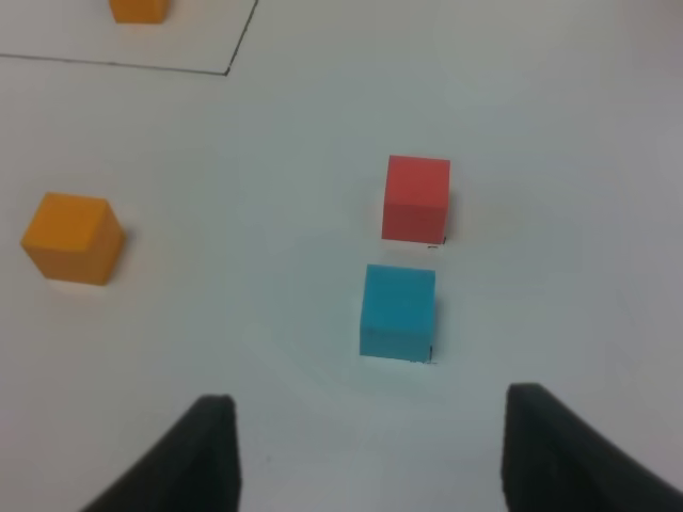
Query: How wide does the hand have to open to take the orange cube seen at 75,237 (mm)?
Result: 60 mm
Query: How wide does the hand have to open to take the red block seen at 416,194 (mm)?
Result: 40 mm
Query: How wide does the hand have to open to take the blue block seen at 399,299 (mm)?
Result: 42 mm
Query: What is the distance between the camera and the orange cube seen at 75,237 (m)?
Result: 0.396 m
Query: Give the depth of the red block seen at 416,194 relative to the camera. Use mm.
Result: 413 mm
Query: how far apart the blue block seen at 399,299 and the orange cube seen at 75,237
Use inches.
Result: 7.8 in
